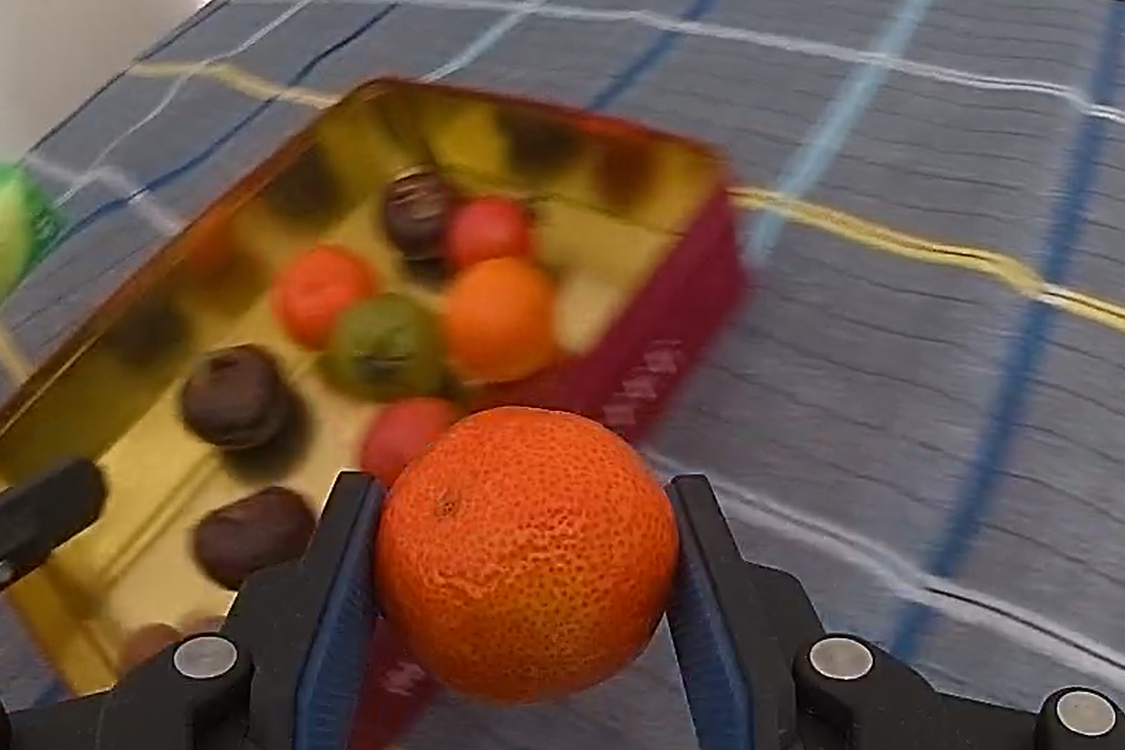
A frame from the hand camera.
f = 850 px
> If this scene were split into depth-ordered layers for compositing, would the layer for the orange at (525, 536) sit above the layer for the green fruit at (388, 350)?
Options: no | yes
yes
> After exchanging the positions of the orange at (525, 536) and the green fruit at (388, 350), would the camera see the green fruit at (388, 350) as the more distant of the two?
Options: no | yes
no
